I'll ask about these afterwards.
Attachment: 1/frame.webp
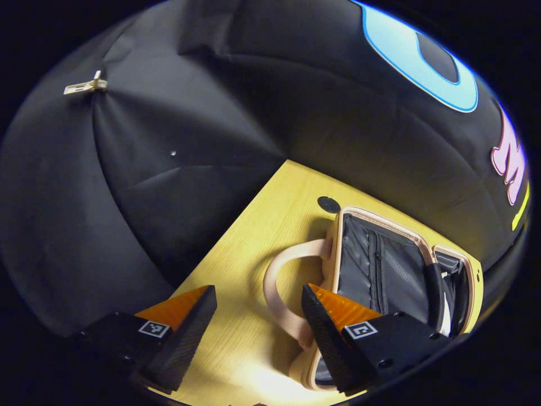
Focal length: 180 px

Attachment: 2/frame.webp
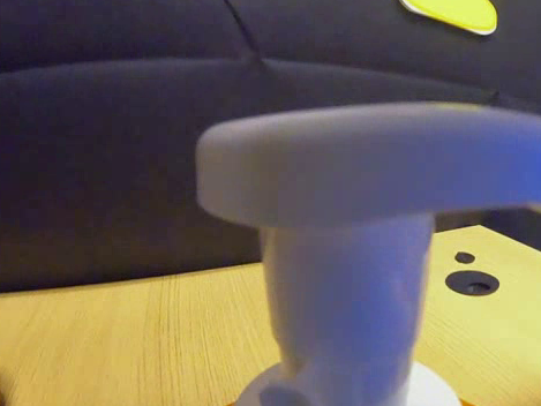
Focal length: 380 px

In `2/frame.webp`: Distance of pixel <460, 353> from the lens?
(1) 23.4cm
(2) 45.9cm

(1)

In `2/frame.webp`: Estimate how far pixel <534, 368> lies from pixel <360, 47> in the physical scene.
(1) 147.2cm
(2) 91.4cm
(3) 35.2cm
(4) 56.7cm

(3)

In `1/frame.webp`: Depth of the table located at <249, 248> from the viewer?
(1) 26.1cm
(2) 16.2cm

(1)

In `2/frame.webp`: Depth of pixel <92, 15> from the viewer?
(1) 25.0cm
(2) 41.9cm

(1)

